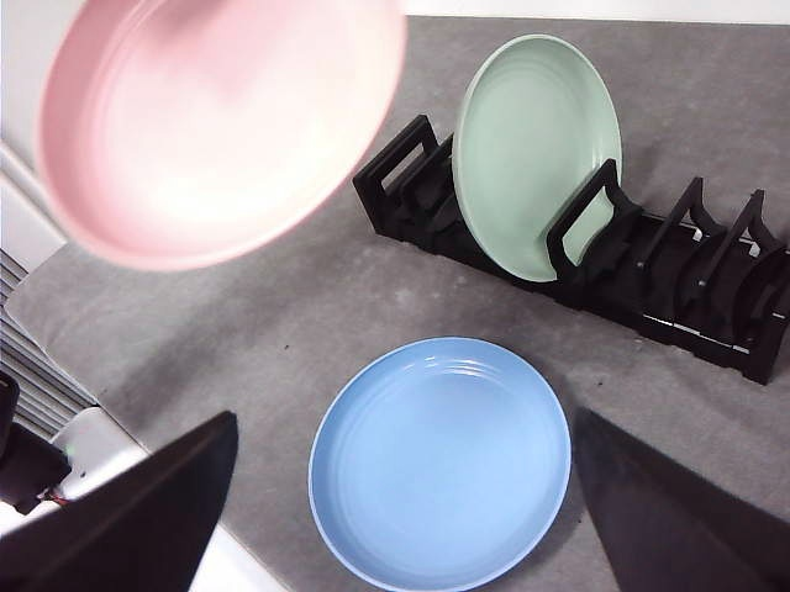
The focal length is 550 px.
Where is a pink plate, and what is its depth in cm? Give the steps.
Pixel: (211, 123)
Edge pixels: (33, 135), (374, 135)
Apparent size = 374 - 33 = 341 px
Physical size ≈ 18.8 cm
Depth = focal length · physical size / apparent size = 550 · 18.8 / 341 = 30.3 cm
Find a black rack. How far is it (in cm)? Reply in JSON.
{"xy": [691, 310], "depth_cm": 42.6}
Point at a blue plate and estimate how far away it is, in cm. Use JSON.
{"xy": [438, 458], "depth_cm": 42.8}
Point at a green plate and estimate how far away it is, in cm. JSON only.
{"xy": [537, 148], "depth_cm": 48.0}
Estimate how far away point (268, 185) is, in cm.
30.6
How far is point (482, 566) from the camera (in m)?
0.36
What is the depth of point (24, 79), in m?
1.30
